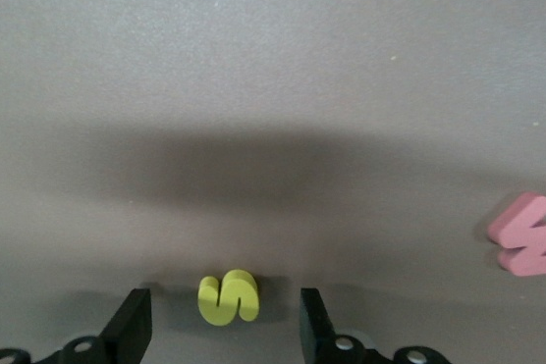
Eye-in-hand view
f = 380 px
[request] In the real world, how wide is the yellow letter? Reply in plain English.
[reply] I'd estimate 2.4 centimetres.
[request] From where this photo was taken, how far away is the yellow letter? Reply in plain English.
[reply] It's 15.3 centimetres away.
